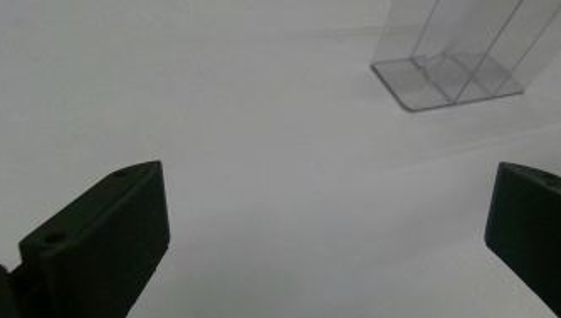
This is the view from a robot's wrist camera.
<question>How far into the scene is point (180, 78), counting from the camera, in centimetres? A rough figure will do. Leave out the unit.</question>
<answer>25</answer>
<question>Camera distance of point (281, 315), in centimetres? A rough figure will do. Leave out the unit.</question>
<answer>16</answer>
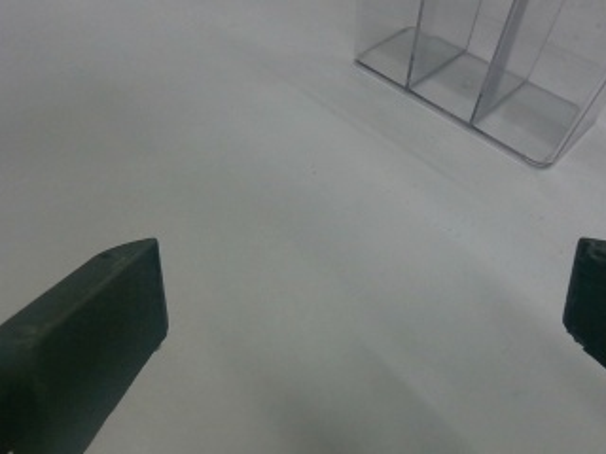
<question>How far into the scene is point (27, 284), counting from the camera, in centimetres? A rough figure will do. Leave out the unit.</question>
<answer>16</answer>
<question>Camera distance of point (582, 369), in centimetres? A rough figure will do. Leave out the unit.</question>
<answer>13</answer>
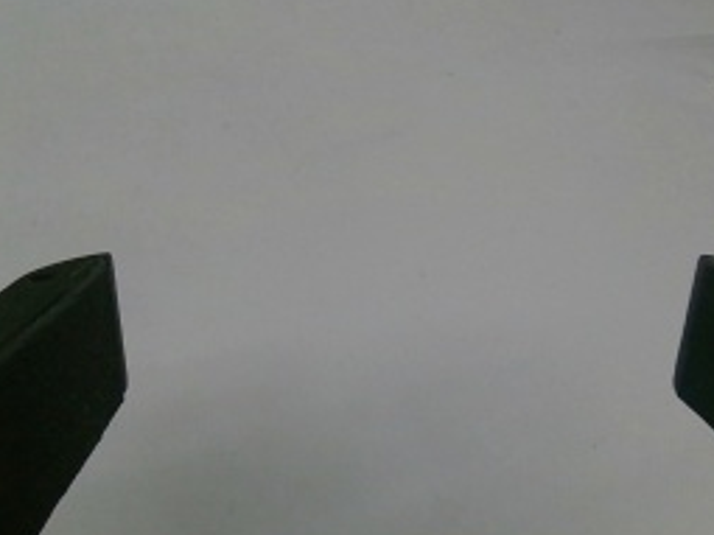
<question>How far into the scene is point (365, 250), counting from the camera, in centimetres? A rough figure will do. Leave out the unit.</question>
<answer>22</answer>
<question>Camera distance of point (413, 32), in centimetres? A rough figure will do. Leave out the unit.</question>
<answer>34</answer>
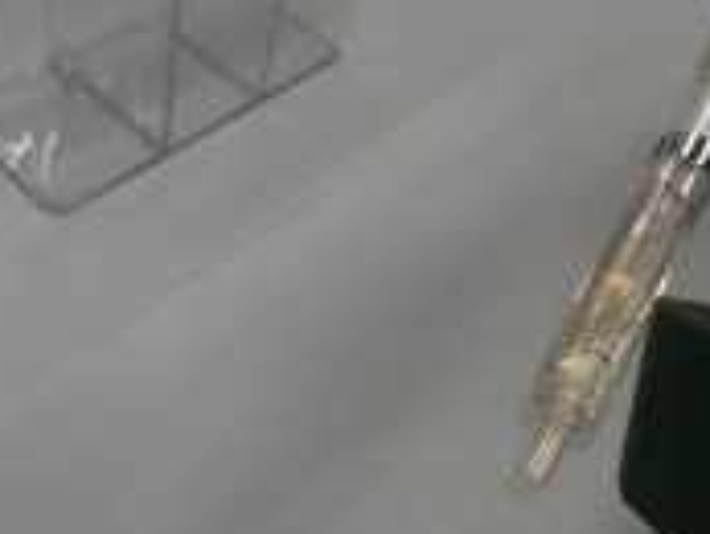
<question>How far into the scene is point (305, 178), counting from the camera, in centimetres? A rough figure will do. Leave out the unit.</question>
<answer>28</answer>
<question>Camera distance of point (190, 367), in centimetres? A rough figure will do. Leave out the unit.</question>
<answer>23</answer>
